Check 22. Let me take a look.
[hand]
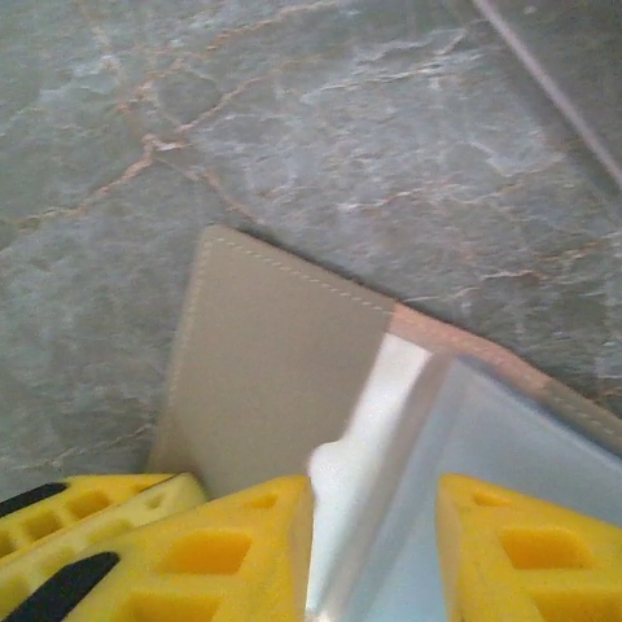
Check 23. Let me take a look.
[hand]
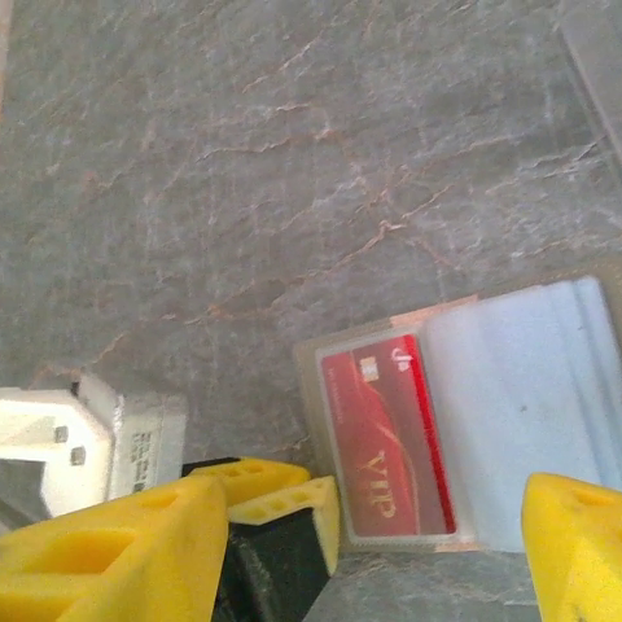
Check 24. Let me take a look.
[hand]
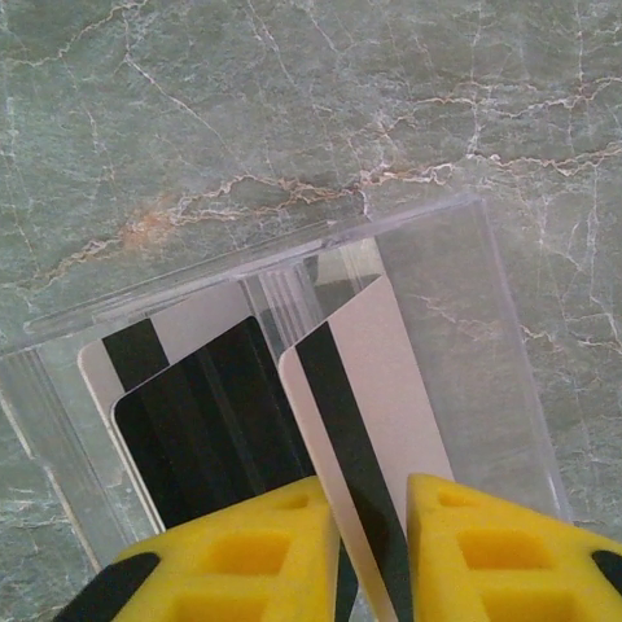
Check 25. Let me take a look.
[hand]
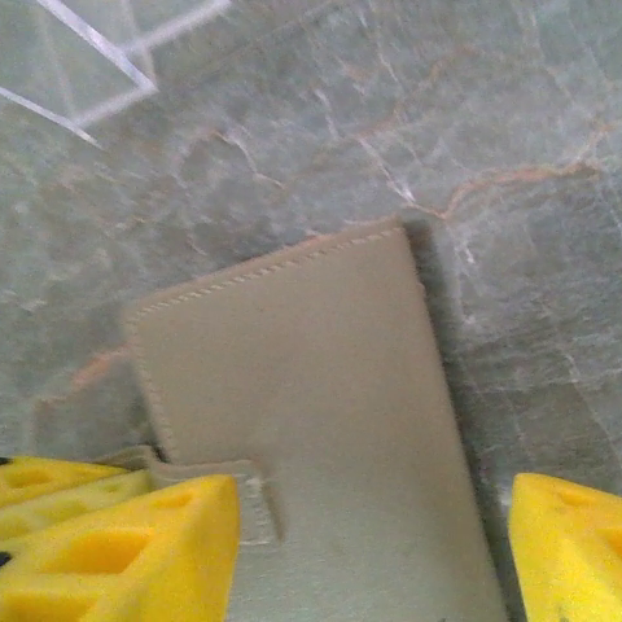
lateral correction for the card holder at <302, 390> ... left
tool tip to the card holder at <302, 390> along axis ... 23 mm
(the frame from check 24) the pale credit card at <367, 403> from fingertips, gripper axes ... 1 mm left, then 20 mm up, then 2 mm forward
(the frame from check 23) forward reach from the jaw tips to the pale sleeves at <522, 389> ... 101 mm
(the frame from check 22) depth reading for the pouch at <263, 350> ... 149 mm
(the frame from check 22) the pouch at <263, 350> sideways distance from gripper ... 32 mm left
